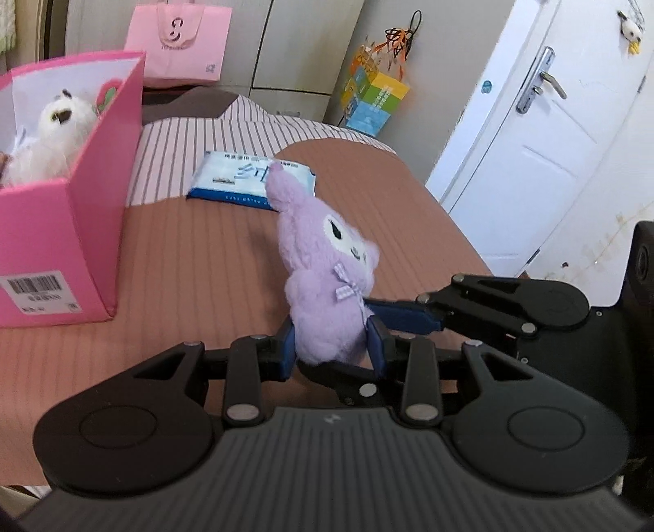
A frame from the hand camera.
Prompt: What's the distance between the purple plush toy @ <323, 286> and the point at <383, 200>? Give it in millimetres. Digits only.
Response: 239

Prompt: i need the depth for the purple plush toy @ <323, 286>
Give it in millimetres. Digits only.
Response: 152

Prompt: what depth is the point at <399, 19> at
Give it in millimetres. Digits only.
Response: 763

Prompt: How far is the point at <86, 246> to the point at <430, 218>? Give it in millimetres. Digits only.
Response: 365

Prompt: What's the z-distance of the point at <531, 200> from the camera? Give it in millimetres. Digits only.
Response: 957

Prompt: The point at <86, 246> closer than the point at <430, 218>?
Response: yes

